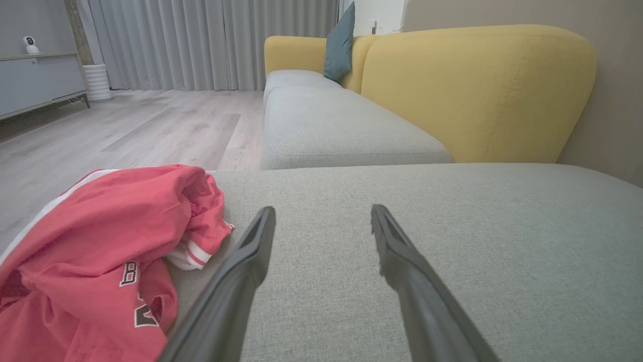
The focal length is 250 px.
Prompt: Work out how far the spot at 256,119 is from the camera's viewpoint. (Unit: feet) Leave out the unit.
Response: 7.1

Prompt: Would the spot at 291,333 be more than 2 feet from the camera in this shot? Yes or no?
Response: No.

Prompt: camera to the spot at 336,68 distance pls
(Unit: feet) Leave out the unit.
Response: 6.0

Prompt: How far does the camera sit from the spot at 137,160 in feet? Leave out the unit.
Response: 4.4

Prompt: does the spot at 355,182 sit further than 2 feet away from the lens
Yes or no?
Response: No.

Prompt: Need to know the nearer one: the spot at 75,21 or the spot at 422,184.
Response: spot at 422,184

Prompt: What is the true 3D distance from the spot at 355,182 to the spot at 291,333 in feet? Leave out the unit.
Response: 0.9

